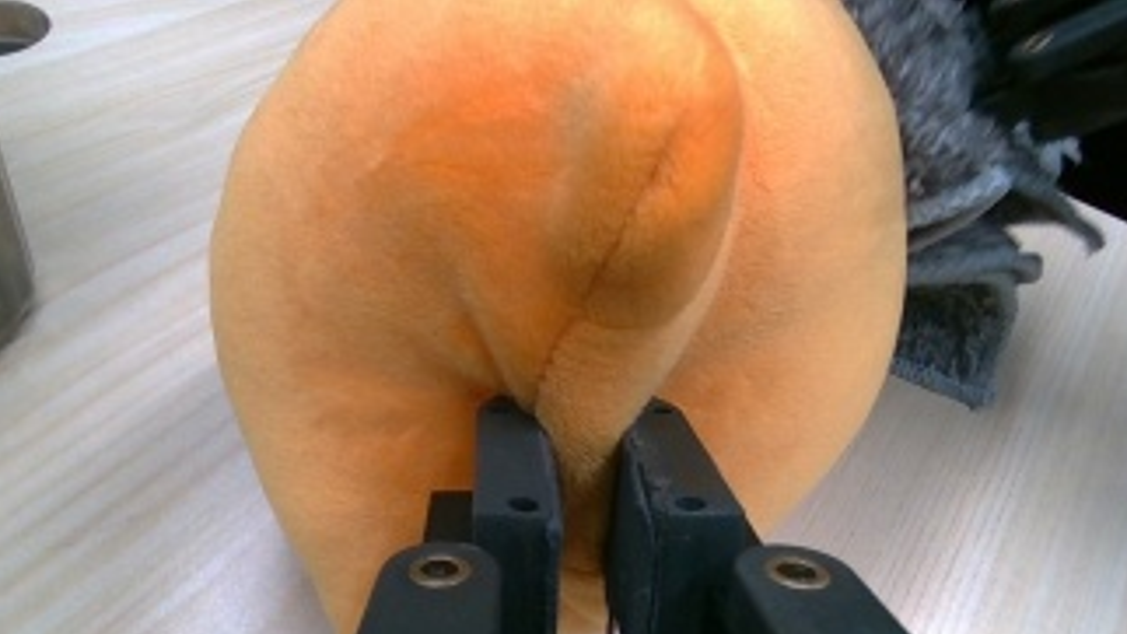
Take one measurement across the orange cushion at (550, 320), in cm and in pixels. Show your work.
Real size ~ 10.2 cm
Edge pixels: (215, 320), (897, 320)
Size in the image = 897 - 215 = 682 px
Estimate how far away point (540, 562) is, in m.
0.079
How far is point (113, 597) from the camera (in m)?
0.155
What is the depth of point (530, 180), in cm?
8.4
